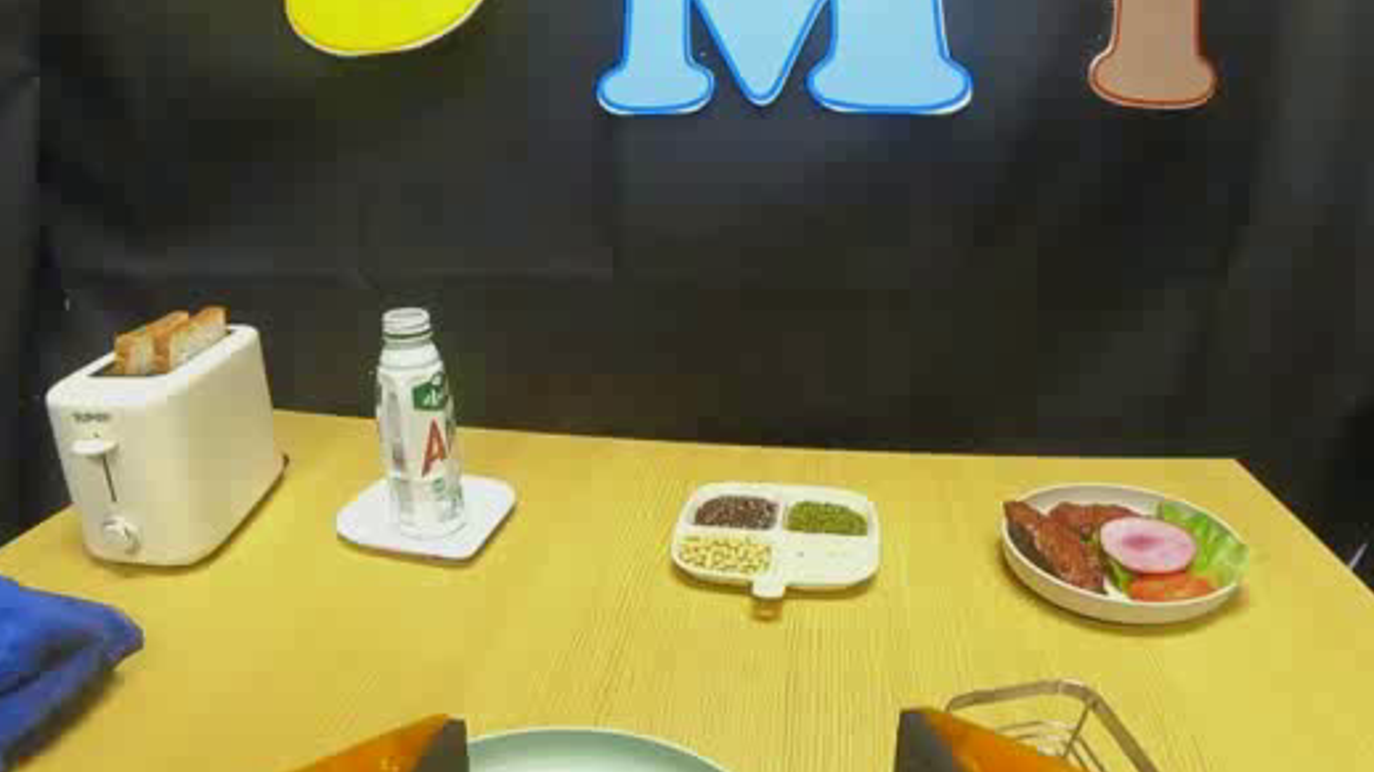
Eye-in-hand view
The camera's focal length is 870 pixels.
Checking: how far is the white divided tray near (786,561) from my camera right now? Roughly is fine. 61 cm
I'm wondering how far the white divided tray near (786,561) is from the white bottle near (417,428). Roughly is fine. 30 cm
